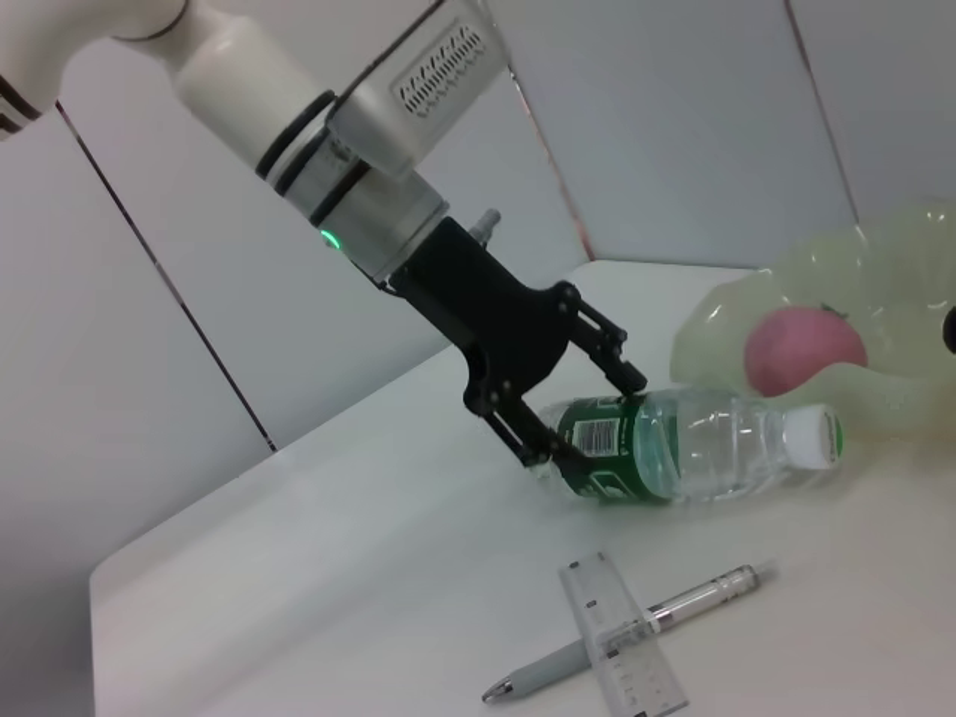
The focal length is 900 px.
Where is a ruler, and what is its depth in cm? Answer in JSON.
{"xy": [632, 668], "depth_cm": 40.8}
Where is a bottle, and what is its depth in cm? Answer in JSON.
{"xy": [684, 444], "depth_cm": 47.9}
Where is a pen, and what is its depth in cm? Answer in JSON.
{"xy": [741, 581], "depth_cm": 41.7}
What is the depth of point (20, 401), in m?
0.81
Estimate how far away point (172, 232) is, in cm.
85.0
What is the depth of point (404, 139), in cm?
38.0
